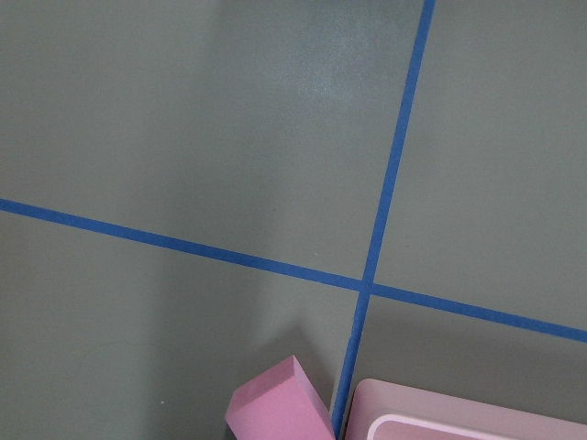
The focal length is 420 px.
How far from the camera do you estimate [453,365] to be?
14.62 inches

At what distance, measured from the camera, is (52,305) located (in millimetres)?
372

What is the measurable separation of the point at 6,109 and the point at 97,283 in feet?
0.58

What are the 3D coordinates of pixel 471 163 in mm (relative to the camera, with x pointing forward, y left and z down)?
(377, -159, -49)

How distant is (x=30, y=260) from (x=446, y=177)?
37.5 cm

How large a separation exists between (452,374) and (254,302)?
185mm

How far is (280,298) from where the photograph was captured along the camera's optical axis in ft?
1.22

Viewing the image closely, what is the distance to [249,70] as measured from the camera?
1.244ft

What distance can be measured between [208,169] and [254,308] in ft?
0.43

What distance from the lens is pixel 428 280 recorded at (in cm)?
37.4

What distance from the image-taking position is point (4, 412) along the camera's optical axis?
36.8cm

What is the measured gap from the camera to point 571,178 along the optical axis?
0.38m

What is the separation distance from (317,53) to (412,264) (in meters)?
0.21

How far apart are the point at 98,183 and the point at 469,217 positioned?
0.33 m

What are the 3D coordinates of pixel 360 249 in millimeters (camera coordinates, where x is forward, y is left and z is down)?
(374, -59, 28)

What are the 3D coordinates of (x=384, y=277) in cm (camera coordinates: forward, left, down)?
(37.4, -8.0, 5.2)

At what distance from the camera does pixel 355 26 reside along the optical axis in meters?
0.38

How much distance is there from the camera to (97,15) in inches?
14.99
